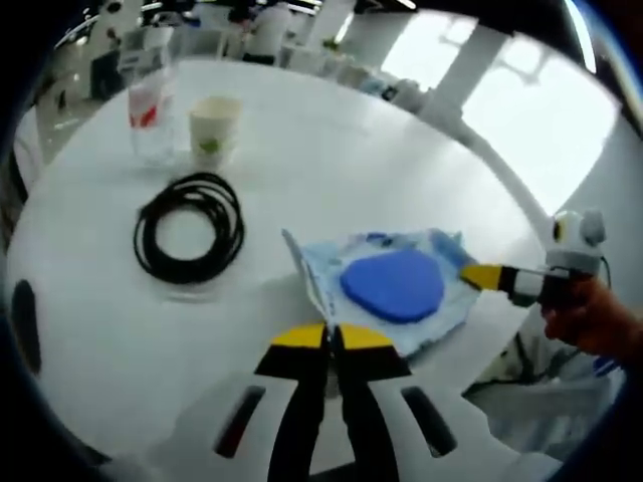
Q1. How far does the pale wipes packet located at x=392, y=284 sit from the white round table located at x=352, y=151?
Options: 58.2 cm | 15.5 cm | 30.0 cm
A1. 30.0 cm

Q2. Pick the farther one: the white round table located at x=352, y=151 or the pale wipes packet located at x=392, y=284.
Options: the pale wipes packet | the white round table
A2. the white round table

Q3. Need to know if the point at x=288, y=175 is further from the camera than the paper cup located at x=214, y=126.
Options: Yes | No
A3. Yes

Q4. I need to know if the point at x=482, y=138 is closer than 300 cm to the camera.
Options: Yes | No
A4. Yes

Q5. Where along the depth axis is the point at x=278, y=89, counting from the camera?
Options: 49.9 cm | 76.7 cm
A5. 49.9 cm

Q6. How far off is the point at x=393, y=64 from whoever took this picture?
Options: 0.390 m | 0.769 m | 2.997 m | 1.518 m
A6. 2.997 m

